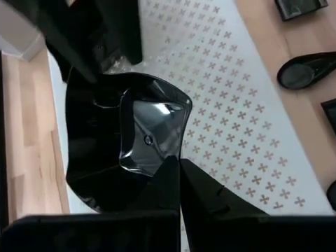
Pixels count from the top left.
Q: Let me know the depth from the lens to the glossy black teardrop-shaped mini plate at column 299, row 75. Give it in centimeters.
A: It's roughly 33.0 centimeters from the lens.
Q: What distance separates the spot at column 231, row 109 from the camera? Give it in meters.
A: It's 0.205 meters away.
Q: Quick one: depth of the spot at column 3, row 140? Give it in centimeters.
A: I'd estimate 48.1 centimeters.
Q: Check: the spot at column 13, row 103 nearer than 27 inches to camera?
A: Yep.
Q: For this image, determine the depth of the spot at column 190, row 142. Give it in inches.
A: It's roughly 8.3 inches from the lens.
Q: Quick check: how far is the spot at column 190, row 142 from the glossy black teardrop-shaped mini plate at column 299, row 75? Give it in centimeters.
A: ~22.5 centimeters
